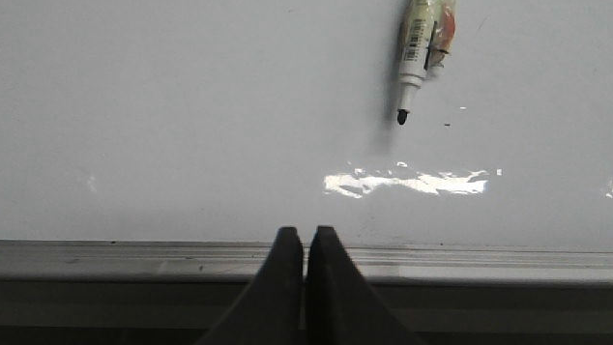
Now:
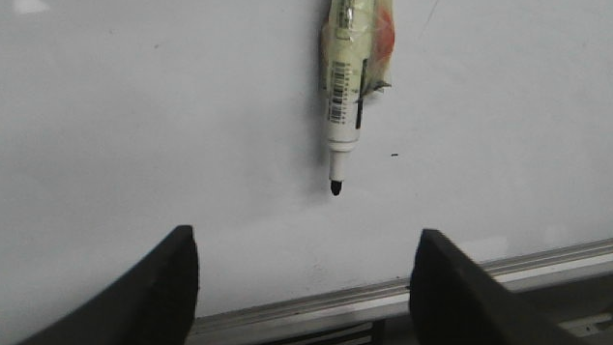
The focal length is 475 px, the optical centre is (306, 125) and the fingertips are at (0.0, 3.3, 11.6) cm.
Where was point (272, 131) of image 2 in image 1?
[355, 85]
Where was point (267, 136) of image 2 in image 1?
[351, 88]
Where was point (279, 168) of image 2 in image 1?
[355, 115]
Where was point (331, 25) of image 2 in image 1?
[414, 1]
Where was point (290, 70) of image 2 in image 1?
[377, 43]
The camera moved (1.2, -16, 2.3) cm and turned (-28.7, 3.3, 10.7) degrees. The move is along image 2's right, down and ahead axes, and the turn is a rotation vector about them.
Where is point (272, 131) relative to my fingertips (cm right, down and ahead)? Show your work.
Same point in image 1: (355, 85)
Lens distortion: small
With the camera's turn undone = (355, 85) rotated by (28.7, -3.3, -10.7) degrees = (299, -195)
Shift in y = -195 - 131 = -326 px
Pixels from centre = -195 - 125 = -320 px
Depth = (focal length * move down - pixels from centre * move ahead) / shift = (475 * (-16) - (-320) * 2.3) / (-326) = (-7600 - (-736)) / (-326) = -6864 / (-326) = 21.1 cm
Right of the camera = (x - centre x) * depth / focal length = (272 - 306) * 21.1 / 475 = -1.5 cm
Down from the camera = (y - centre y) * depth / focal length = (131 - 125) * 21.1 / 475 = 0.3 cm
From the fingertips = (right, down, depth) - fingertips = (-1.5, 0.3, 21.1) - (0.0, 3.3, 11.6) = (-1.5, -3.0, 9.5) cm
Is that point where the fingertips would close? no
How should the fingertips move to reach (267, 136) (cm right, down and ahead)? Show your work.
Same point in image 1: (351, 88)
Lens distortion: small
With the camera's turn undone = (351, 88) rotated by (28.7, -3.3, -10.7) degrees = (295, -190)
Shift in y = -190 - 136 = -326 px
Pixels from centre = -190 - 125 = -315 px
Depth = (focal length * move down - pixels from centre * move ahead) / shift = (475 * (-16) - (-315) * 2.3) / (-326) = (-7600 - (-724.5)) / (-326) = -6875.5 / (-326) = 21.1 cm
Right of the camera = (x - centre x) * depth / focal length = (267 - 306) * 21.1 / 475 = -1.7 cm
Down from the camera = (y - centre y) * depth / focal length = (136 - 125) * 21.1 / 475 = 0.5 cm
From the fingertips = (right, down, depth) - fingertips = (-1.7, 0.5, 21.1) - (0.0, 3.3, 11.6) = (-1.7, -2.8, 9.5) cm
Is that point where the fingertips would close? no
